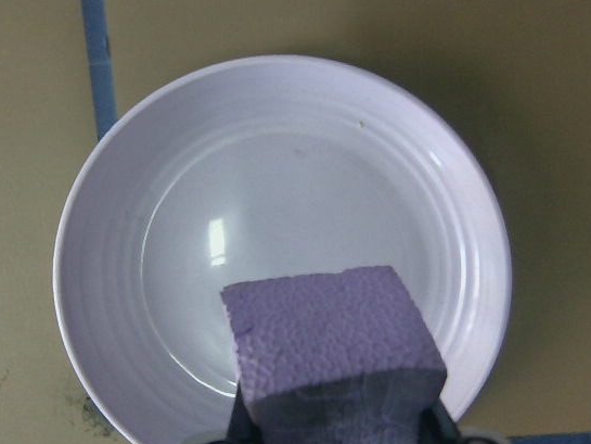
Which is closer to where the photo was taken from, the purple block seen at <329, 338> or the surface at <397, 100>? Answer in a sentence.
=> Of the purple block seen at <329, 338> and the surface at <397, 100>, the one in front from the camera's view is the purple block seen at <329, 338>.
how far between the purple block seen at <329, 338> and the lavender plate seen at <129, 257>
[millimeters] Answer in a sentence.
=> Measured point to point, the purple block seen at <329, 338> and the lavender plate seen at <129, 257> are 126 mm apart.
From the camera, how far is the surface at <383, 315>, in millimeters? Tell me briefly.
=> The depth of the surface at <383, 315> is 148 mm.
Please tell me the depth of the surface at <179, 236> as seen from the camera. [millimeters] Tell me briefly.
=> The depth of the surface at <179, 236> is 235 mm.
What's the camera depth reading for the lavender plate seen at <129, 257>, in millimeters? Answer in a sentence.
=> From where the picture was taken, the lavender plate seen at <129, 257> is about 232 mm away.
